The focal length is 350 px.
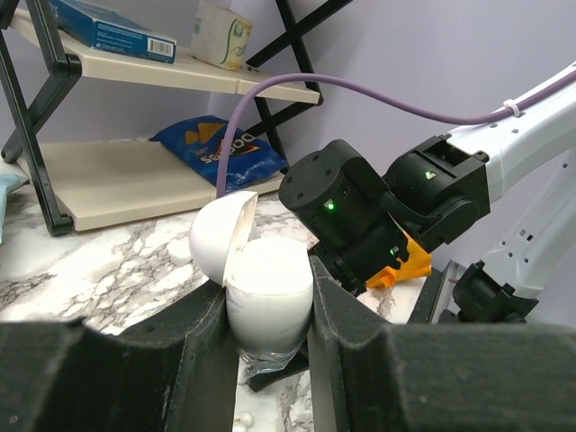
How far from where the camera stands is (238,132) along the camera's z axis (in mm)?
793

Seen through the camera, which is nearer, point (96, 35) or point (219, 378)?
point (219, 378)

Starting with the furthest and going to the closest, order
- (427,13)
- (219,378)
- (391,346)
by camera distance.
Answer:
(427,13), (219,378), (391,346)

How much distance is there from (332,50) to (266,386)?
684 mm

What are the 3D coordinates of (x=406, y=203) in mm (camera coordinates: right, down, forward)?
(100, -14, 304)

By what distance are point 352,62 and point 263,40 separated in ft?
0.75

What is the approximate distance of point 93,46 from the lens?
431 millimetres

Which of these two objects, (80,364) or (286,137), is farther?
(286,137)

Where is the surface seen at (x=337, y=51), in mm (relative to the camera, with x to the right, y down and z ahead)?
(103, -367, 763)

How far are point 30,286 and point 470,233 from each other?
0.76 meters

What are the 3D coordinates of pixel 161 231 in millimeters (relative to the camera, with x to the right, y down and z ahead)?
(-202, 18, 551)

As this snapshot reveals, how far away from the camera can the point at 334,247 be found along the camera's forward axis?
0.30m

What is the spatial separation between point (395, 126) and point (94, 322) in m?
0.65

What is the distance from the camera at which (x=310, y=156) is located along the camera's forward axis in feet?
0.95

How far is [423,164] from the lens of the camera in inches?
11.99

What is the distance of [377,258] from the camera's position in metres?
0.30

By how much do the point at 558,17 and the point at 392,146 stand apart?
336 millimetres

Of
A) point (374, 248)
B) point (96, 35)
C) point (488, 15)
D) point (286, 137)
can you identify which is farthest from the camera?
point (286, 137)

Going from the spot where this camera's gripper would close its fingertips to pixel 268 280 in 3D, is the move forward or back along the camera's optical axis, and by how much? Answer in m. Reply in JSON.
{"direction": "back", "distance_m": 0.051}

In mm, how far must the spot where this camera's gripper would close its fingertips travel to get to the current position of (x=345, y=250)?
162

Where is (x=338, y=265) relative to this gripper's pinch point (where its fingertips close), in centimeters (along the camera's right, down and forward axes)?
(4.8, 2.0, 15.3)

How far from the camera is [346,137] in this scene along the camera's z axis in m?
0.81

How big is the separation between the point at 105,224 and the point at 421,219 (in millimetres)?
430

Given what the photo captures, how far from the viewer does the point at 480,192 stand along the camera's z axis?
290mm

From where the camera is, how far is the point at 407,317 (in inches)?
22.41

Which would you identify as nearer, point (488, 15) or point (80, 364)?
point (80, 364)

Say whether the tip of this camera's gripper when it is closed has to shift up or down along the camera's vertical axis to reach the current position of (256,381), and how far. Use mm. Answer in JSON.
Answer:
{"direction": "down", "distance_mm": 143}
